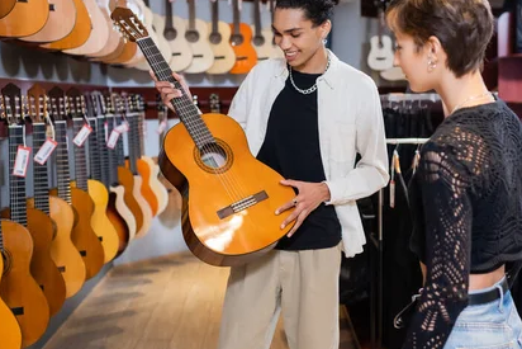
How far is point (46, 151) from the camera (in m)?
2.760
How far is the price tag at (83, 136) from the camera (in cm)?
322.3
